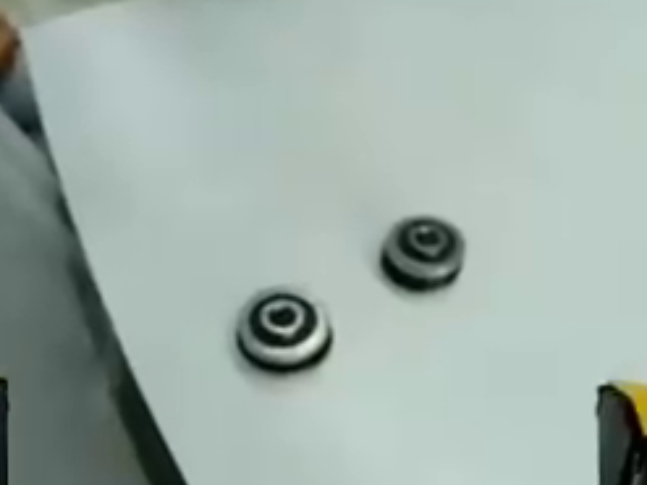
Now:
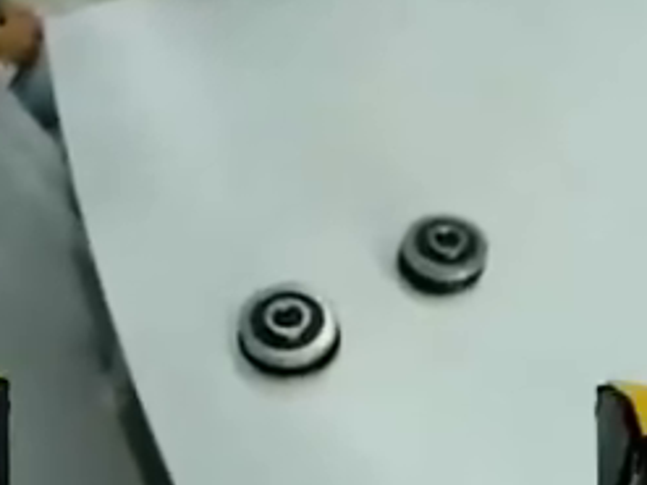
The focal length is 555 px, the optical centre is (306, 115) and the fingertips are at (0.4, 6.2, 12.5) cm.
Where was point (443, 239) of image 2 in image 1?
[424, 239]
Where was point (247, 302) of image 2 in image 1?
[244, 304]
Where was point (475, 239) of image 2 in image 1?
[454, 238]
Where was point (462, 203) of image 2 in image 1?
[441, 204]
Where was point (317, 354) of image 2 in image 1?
[311, 352]
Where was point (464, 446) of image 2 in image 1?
[454, 435]
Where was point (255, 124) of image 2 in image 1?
[237, 131]
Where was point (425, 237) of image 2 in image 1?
[406, 237]
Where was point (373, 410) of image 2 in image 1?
[364, 408]
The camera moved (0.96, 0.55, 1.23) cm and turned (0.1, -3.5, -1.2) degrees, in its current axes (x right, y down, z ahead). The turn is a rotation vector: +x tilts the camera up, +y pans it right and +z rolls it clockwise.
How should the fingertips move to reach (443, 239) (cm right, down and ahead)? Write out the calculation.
Same point in image 1: (424, 239)
Lens distortion: too large to triangulate
Depth by eye ≈ 26.0 cm
Right of the camera ≈ 6.7 cm
Down from the camera ≈ 6.0 cm
Offset = (right, down, depth) - fingertips = (6.7, 6.0, 26.0) - (0.4, 6.2, 12.5) = (6.3, -0.2, 13.5) cm
Would closing now pinch that exact spot? no
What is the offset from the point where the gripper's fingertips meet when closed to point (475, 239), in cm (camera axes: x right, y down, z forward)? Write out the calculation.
Same point in image 1: (454, 238)
Lens distortion: too large to triangulate
Depth by eye ≈ 25.6 cm
Right of the camera ≈ 8.2 cm
Down from the camera ≈ 6.0 cm
Offset = (right, down, depth) - fingertips = (8.2, 6.0, 25.6) - (0.4, 6.2, 12.5) = (7.8, -0.2, 13.1) cm
Would closing now pinch that exact spot? no
